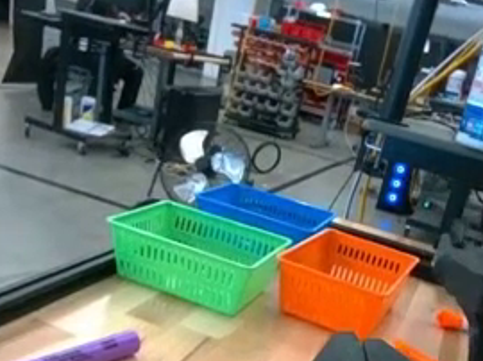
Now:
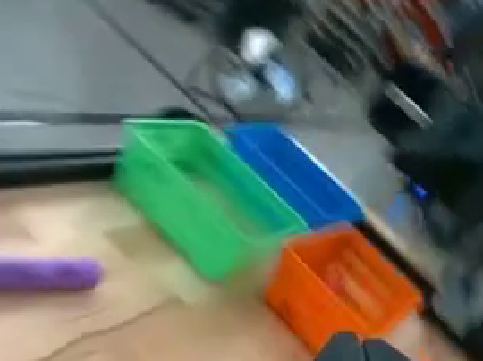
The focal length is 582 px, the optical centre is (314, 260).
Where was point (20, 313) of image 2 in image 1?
out of view
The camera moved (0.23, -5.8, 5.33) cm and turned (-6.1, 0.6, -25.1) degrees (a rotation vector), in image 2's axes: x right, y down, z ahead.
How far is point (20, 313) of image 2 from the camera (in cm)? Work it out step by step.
Same point in image 1: out of view, so can't triangulate
Depth ≈ 33.2 cm
